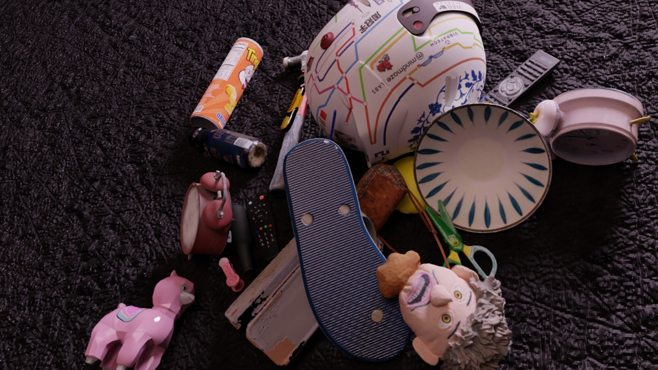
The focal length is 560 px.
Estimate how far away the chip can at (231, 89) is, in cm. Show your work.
Edges: (253, 39), (203, 127)
Physical size parallel to the image plane ≈ 19.7 cm
Size in the image = sqrt((253 - 203)^2 + (127 - 39)^2) = 101 px
Depth = focal length * physical size / size in the image = 560 * 19.7 / 101 = 109.2 cm
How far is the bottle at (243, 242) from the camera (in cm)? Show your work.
Edges: (238, 204), (245, 273)
Physical size parallel to the image plane ≈ 10.8 cm
Size in the image = sqrt((245 - 238)^2 + (273 - 204)^2) = 69 px
Depth = focal length * physical size / size in the image = 560 * 10.8 / 69 = 87.7 cm
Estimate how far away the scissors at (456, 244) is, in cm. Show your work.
Edges: (425, 206), (492, 277)
Physical size parallel to the image plane ≈ 12.7 cm
Size in the image = sqrt((492 - 425)^2 + (277 - 206)^2) = 98 px
Depth = focal length * physical size / size in the image = 560 * 12.7 / 98 = 72.6 cm
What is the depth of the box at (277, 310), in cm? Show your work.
Edges: (295, 241), (225, 316)
Physical size parallel to the image plane ≈ 14.3 cm
Size in the image = sqrt((295 - 225)^2 + (316 - 241)^2) = 103 px
Depth = focal length * physical size / size in the image = 560 * 14.3 / 103 = 77.7 cm
